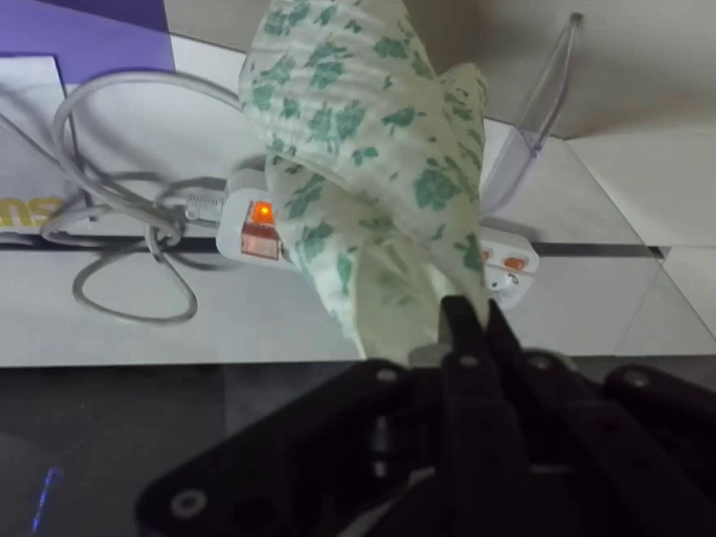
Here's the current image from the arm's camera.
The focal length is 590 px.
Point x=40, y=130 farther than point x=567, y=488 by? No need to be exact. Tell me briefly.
Estimated 38 cm.
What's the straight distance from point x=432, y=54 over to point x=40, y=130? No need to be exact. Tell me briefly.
Around 32 cm.
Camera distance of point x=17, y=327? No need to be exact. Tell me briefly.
Approximately 61 cm.
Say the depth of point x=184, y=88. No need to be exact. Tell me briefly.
About 47 cm.
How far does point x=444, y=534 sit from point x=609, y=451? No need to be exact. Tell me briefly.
Close to 3 cm.
